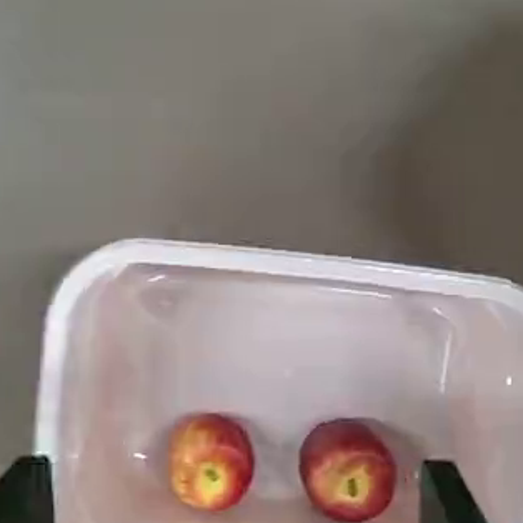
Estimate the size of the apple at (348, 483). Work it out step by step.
True span ≈ 7.8 cm
Opposite edges: (348, 420), (348, 522)
Span in the image = 522 - 420 = 102 px
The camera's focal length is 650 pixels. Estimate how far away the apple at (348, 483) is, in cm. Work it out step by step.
Distance from the camera = focal length * true span / span in the image = 650 * 7.8 / 102 = 49.7 cm
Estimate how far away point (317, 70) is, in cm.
52.4
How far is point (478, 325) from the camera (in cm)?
53.2
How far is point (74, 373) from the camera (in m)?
0.43
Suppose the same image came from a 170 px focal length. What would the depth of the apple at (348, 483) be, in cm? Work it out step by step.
Distance from the camera = focal length * true span / span in the image = 170 * 7.8 / 102 = 13.0 cm
